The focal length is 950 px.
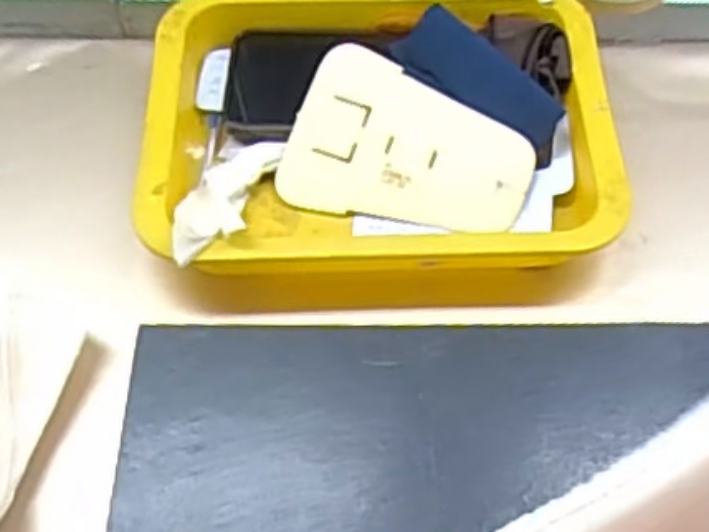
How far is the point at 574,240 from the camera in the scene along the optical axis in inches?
19.14

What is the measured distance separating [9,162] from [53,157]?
26mm

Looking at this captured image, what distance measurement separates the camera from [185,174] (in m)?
0.527

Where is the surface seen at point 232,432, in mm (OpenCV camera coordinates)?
(-56, 76, 442)

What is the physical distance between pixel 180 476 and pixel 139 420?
0.115 ft

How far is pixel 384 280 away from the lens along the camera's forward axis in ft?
1.666

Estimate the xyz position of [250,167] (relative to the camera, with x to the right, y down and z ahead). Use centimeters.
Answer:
(-5.8, -5.5, 53.7)

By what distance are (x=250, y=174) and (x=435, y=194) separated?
0.340ft

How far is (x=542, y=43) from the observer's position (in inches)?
21.43

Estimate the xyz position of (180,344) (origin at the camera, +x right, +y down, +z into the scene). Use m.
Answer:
(-0.084, 0.038, 0.466)

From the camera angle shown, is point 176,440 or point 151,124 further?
point 151,124

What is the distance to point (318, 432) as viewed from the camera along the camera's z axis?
1.442 feet

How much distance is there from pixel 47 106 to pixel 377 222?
216mm

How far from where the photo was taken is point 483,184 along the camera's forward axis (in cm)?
52.7

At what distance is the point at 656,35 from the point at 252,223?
0.288 metres

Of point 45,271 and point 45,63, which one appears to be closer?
point 45,271

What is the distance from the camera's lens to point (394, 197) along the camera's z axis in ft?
1.738

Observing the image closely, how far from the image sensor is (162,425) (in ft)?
1.462

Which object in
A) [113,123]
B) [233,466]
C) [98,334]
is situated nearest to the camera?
[233,466]

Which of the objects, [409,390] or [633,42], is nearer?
[409,390]

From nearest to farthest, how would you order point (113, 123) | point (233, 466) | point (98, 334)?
point (233, 466) → point (98, 334) → point (113, 123)

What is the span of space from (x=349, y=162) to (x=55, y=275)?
0.549 ft

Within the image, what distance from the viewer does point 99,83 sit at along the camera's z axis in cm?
58.9
